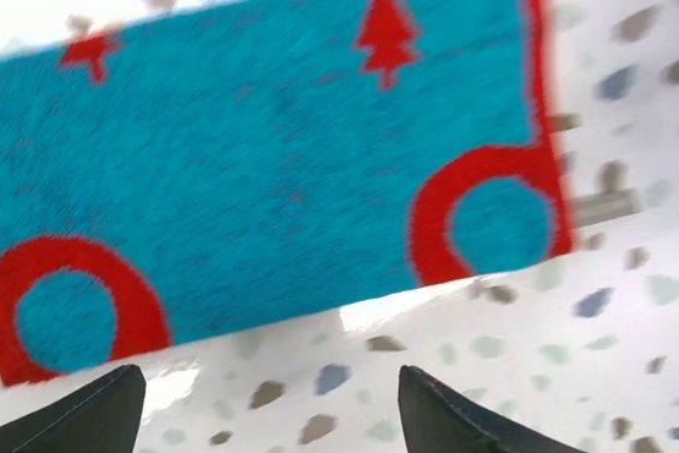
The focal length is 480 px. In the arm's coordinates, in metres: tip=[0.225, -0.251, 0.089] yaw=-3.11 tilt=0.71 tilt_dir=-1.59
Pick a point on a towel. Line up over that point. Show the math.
Towel: pixel (191, 176)
Spot straight below the gripper: (269, 328)
Error right in the image ≈ -0.032 m
Error up in the image ≈ 0.067 m
Image right, in the arm's axes = (cos(yaw), sin(yaw)) = (cos(-3.11), sin(-3.11)) = (-1.000, -0.032)
Image up, in the arm's axes = (-sin(yaw), cos(yaw)) = (0.032, -1.000)
Move = error right · image right + error up · image up = -0.032 · (-1.000, -0.032) + 0.067 · (0.032, -1.000) = (0.034, -0.066) m
New position = tip + move = (0.225, -0.251) + (0.034, -0.066) = (0.259, -0.317) m
Distance to move = √(0.034² + (-0.066)²) = 0.074 m
Already lined up (within 0.02 m)? 0.074 ≥ 0.02, so no
